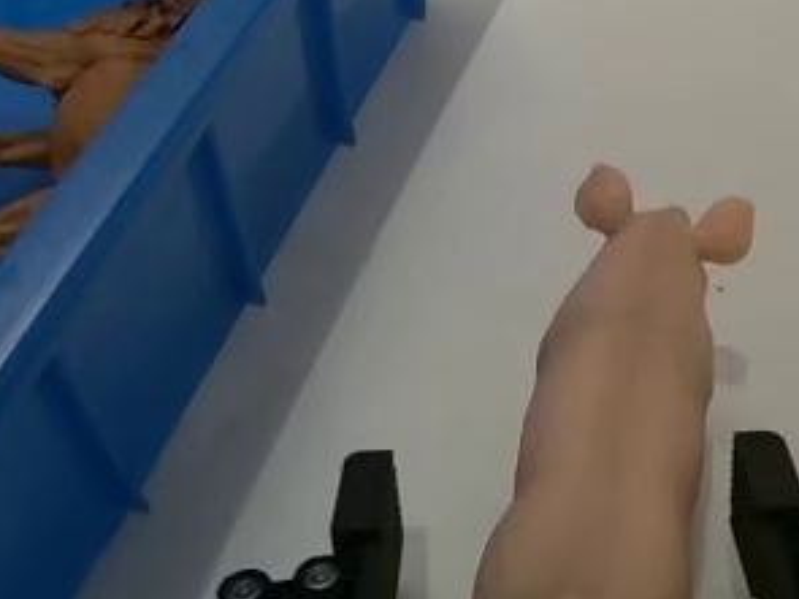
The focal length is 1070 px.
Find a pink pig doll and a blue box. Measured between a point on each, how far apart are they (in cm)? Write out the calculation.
Pink pig doll: at (621, 402), depth ≈ 15.6 cm
Blue box: at (258, 9), depth ≈ 17.2 cm
Difference in the image plane ≈ 8.3 cm
Depth difference = 17.2 − 15.6 = 1.6 cm
Distance = √(difference in the image plane² + depth difference²) = √(8.3² + 1.6²) = 8.5 cm
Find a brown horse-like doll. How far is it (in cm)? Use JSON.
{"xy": [66, 77], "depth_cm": 22.0}
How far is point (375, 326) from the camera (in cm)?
21.6
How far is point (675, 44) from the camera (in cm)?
27.7
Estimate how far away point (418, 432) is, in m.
0.202
